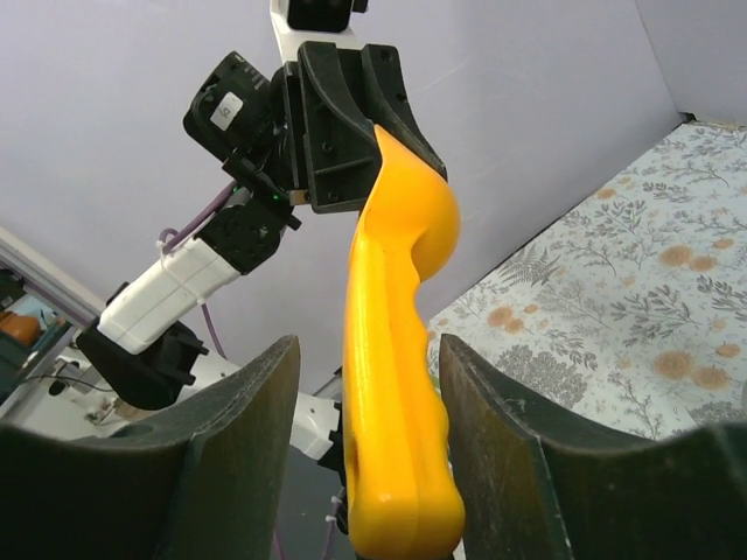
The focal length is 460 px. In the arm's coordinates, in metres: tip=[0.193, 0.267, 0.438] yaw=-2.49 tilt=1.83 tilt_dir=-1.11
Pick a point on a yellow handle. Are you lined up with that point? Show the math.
Yellow handle: pixel (405, 508)
Going straight down, the gripper lands at: (369, 344)
Error right in the picture ≈ 0.014 m
Error up in the picture ≈ -0.066 m
Picture right, in the arm's axes = (cos(yaw), sin(yaw)) = (cos(-2.49), sin(-2.49)) = (-0.795, -0.606)
Picture up, in the arm's axes = (-sin(yaw), cos(yaw)) = (0.606, -0.795)
Move = error right × picture right + error up × picture up = 0.014 × (-0.795, -0.606) + (-0.066) × (0.606, -0.795) = (-0.051, 0.044) m
Target = tip + move = (0.193, 0.267) + (-0.051, 0.044) = (0.142, 0.311) m
Distance to move = √((-0.051)² + 0.044²) = 0.067 m
Lined up (within 0.02 m)? 0.067 ≥ 0.02, so no
